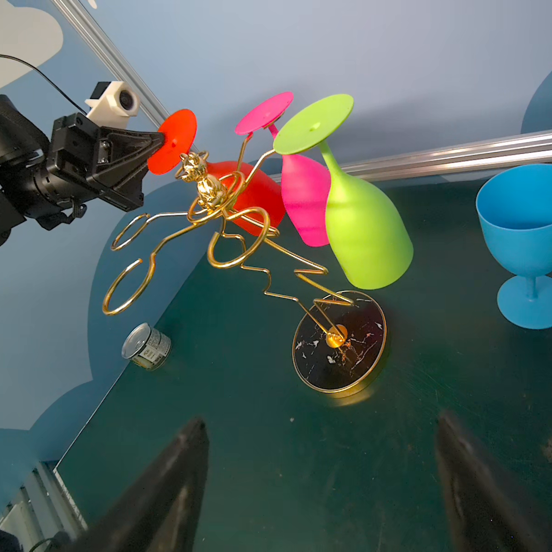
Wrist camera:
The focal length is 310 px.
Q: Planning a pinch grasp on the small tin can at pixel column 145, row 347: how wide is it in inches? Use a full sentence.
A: The true width of the small tin can at pixel column 145, row 347 is 3.6 inches.
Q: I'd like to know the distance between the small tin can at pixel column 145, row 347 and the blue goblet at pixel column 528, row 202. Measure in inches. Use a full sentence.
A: Measured in 3D, the distance from the small tin can at pixel column 145, row 347 to the blue goblet at pixel column 528, row 202 is 27.3 inches.
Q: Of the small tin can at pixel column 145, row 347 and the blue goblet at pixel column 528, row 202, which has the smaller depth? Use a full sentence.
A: Weighing the small tin can at pixel column 145, row 347 against the blue goblet at pixel column 528, row 202 for camera distance, the nearer is the blue goblet.
